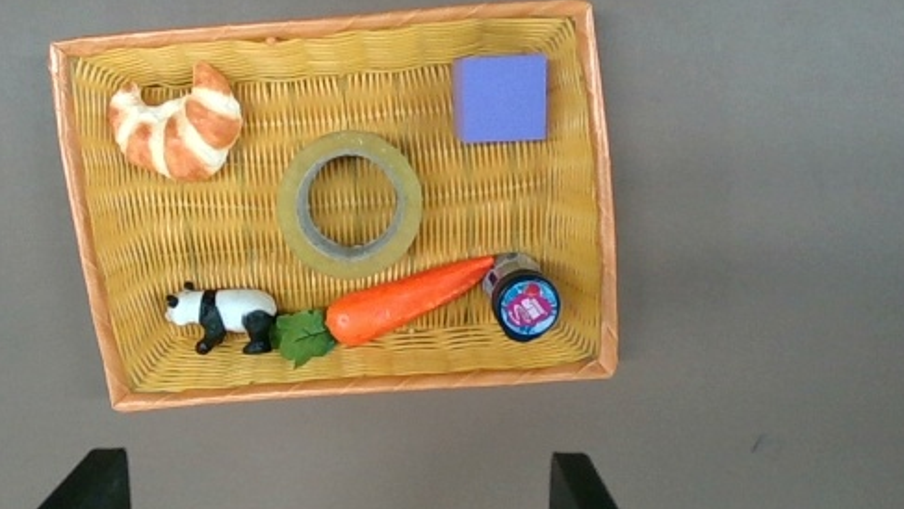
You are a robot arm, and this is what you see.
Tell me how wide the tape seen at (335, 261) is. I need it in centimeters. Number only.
10.8

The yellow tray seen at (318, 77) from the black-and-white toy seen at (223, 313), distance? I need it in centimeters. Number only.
20.3

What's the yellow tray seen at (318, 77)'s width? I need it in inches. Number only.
11.0

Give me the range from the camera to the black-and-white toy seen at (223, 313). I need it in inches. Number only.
22.7

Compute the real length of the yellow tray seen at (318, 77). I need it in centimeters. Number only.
39.6

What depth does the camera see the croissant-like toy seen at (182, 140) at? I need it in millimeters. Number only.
537

